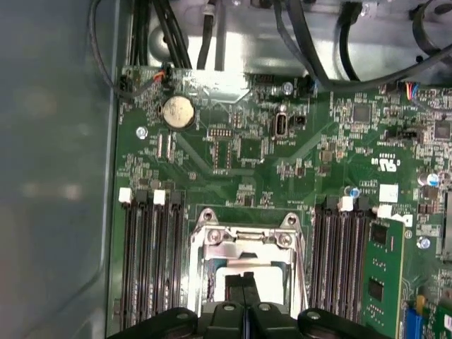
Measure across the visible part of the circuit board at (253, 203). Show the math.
Physical span ~ 22.5 cm
Opposite edges: (114, 202), (446, 205)
Span in pixels = sqrt((446 - 114)**2 + (205 - 202)**2) = 332 px
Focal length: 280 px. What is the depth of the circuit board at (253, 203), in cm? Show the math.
Distance from the camera = focal length * physical span / span in pixels = 280 * 22.5 / 332 = 19.0 cm
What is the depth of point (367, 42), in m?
0.202
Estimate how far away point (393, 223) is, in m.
0.163
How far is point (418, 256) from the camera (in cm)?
19.0
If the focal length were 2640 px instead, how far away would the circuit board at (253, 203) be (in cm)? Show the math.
Distance from the camera = focal length * physical span / span in pixels = 2640 * 22.5 / 332 = 178.9 cm
